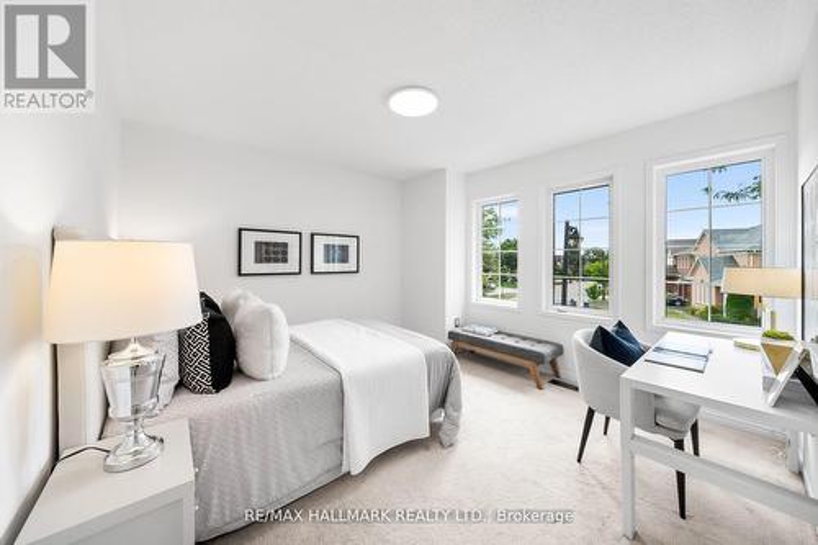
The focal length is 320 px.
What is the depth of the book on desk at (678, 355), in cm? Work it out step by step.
Opposite edges: (652, 346), (709, 358)
True size: about 33.5 cm
Size in pixels = sqrt((709 - 652)^2 + (358 - 346)^2) = 58 px
Depth = focal length * true size / size in pixels = 320 * 33.5 / 58 = 184.8 cm
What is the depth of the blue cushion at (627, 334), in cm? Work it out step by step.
Opposite edges: (614, 324), (642, 350)
True size: about 26.8 cm
Size in pixels = sqrt((642 - 614)^2 + (350 - 324)^2) = 38 px
Depth = focal length * true size / size in pixels = 320 * 26.8 / 38 = 225.7 cm
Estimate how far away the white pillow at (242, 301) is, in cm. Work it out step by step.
Opposite edges: (228, 321), (258, 296)
True size: about 27.1 cm
Size in pixels = sqrt((258 - 228)^2 + (321 - 296)^2) = 39 px
Depth = focal length * true size / size in pixels = 320 * 27.1 / 39 = 222.4 cm
